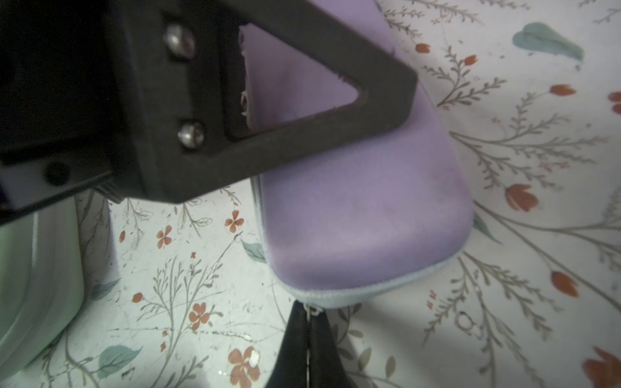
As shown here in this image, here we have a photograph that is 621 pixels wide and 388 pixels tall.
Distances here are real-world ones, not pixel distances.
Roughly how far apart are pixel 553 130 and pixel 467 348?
3.77 inches

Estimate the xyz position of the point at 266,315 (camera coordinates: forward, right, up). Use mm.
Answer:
(107, -20, -58)

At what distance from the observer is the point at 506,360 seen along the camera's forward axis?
7.5 centimetres

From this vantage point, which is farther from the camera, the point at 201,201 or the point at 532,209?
the point at 201,201

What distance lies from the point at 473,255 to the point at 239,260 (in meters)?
0.113

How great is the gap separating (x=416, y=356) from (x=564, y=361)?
45mm

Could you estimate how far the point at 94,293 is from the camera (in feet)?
0.486

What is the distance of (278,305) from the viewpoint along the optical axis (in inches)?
4.20

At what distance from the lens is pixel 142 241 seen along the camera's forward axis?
0.497 ft

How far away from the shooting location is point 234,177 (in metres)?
0.063

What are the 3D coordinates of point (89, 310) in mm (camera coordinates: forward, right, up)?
(144, -146, -75)

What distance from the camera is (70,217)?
0.170 metres

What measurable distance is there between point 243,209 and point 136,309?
0.086 metres

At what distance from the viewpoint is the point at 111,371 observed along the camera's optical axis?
123 millimetres

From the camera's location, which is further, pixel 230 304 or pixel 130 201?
pixel 130 201

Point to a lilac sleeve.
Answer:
[353,201]

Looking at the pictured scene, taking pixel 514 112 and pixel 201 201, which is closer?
pixel 514 112

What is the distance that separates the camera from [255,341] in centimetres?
10.4
